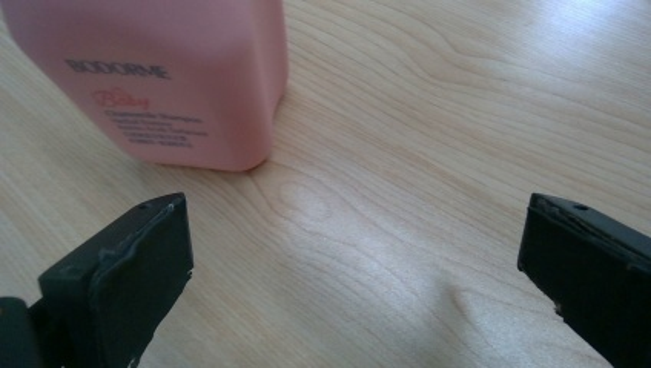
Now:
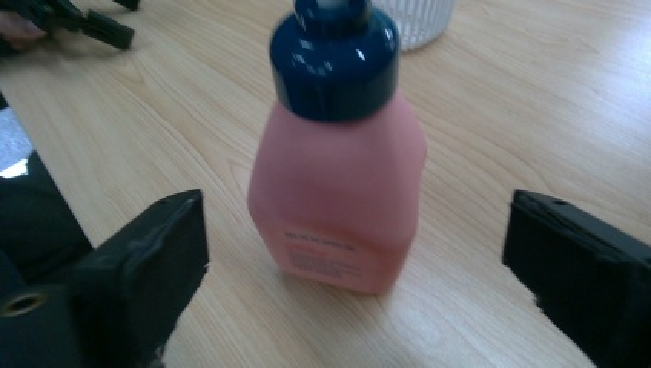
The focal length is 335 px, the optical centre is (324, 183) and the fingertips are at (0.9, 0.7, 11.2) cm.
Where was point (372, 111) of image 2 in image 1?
out of view
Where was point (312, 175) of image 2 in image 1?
out of view
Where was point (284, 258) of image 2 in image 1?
[114, 130]
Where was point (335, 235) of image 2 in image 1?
[129, 48]
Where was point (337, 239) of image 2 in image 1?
[136, 60]
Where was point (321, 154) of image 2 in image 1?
out of view
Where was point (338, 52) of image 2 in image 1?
out of view
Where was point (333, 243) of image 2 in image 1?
[136, 66]
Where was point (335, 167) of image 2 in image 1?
out of view
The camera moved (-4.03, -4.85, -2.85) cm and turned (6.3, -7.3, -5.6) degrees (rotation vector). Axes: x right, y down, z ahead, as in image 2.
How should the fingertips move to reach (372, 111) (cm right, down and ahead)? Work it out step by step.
In image 1: out of view, so can't triangulate
Depth: about 9.5 cm
Right of the camera = (x - centre x) * depth / focal length = (372 - 324) * 9.5 / 335 = 1.4 cm
Down from the camera = (y - centre y) * depth / focal length = (111 - 183) * 9.5 / 335 = -2.0 cm
From the fingertips = (right, down, depth) - fingertips = (1.4, -2.0, 9.5) - (0.9, 0.7, 11.2) = (0.5, -2.7, -1.7) cm
Between the fingers? no
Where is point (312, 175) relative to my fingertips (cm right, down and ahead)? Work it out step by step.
In image 1: out of view, so can't triangulate
Depth: about 10.6 cm
Right of the camera = (x - centre x) * depth / focal length = (312 - 324) * 10.6 / 335 = -0.4 cm
Down from the camera = (y - centre y) * depth / focal length = (175 - 183) * 10.6 / 335 = -0.3 cm
From the fingertips = (right, down, depth) - fingertips = (-0.4, -0.3, 10.6) - (0.9, 0.7, 11.2) = (-1.3, -1.0, -0.6) cm
Between the fingers? maybe
